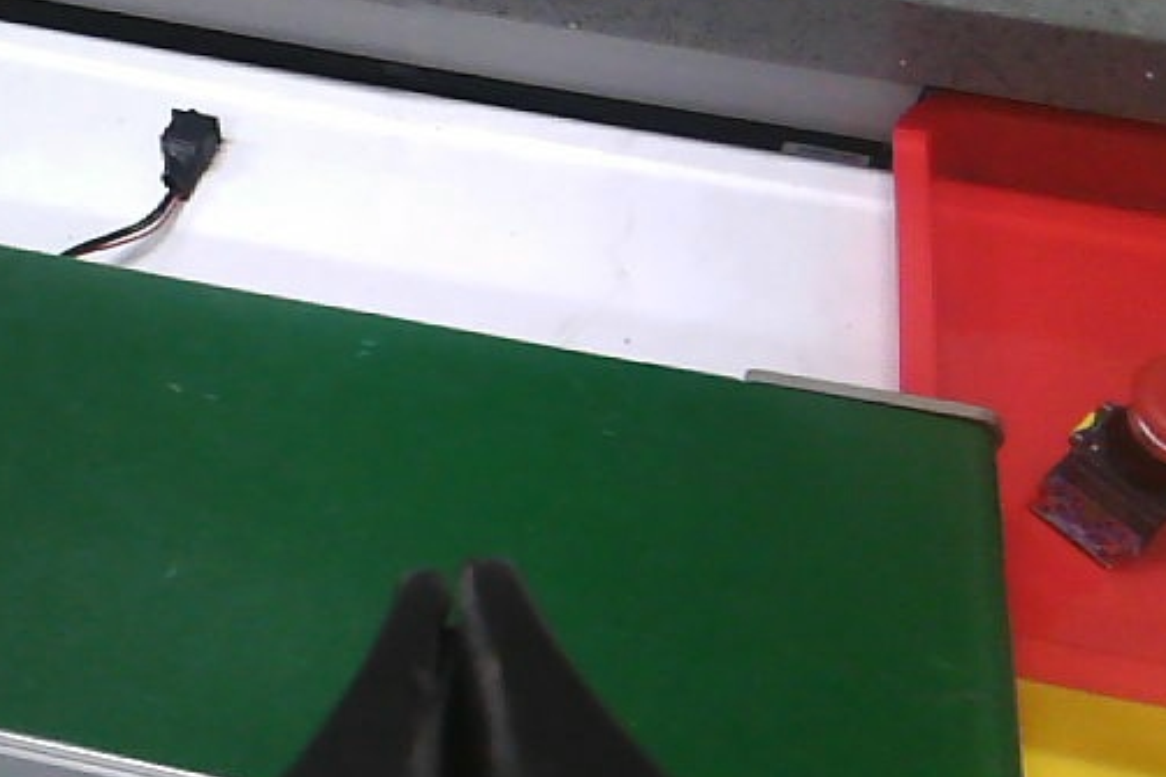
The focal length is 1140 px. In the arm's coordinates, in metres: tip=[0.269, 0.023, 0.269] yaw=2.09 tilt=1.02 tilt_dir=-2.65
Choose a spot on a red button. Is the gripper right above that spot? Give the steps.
Red button: at (1162, 409)
Spot straight below the gripper: below the image
Gap right in the image ≈ 0.215 m
Gap up in the image ≈ 0.150 m
Image right, in the arm's axes = (cos(yaw), sin(yaw)) = (cos(2.09), sin(2.09)) = (-0.496, 0.868)
Image up, in the arm's axes = (-sin(yaw), cos(yaw)) = (-0.868, -0.496)
Move = gap right × image right + gap up × image up = 0.215 × (-0.496, 0.868) + 0.150 × (-0.868, -0.496) = (-0.237, 0.112) m
New position = tip + move = (0.269, 0.023) + (-0.237, 0.112) = (0.032, 0.135) m
Length of the move = √((-0.237)² + 0.112²) = 0.262 m
Lined up (within 0.02 m)? 0.262 ≥ 0.02, so no
